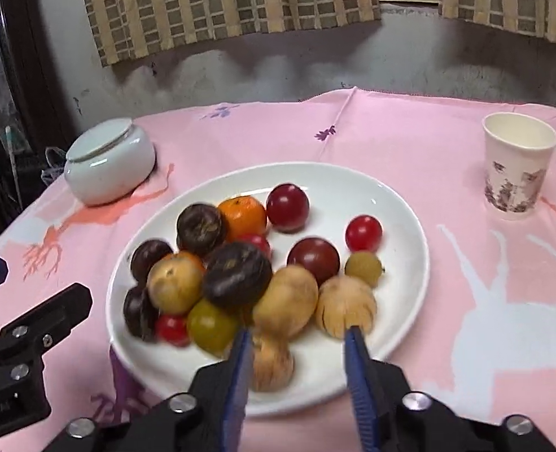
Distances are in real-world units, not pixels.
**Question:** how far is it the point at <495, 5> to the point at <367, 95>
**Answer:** 45.1 cm

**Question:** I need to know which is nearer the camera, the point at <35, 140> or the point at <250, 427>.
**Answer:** the point at <250, 427>

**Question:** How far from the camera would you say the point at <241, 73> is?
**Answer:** 99.8 cm

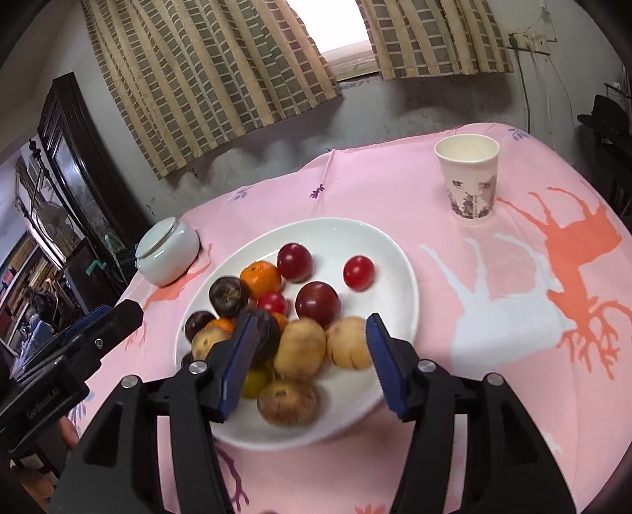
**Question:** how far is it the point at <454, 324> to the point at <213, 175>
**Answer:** 112.8 cm

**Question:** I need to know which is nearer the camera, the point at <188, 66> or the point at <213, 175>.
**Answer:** the point at <188, 66>

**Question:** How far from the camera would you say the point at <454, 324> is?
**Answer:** 17.0 cm

